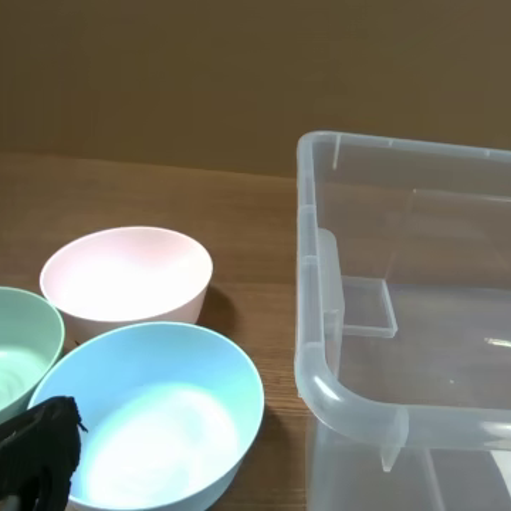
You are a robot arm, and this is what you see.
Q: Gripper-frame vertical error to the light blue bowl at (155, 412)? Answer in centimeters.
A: You'd move 14.0 cm down.
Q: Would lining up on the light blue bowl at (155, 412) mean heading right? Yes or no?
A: No.
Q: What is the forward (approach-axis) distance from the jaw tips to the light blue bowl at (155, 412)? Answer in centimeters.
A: Looks like 14.3 cm.
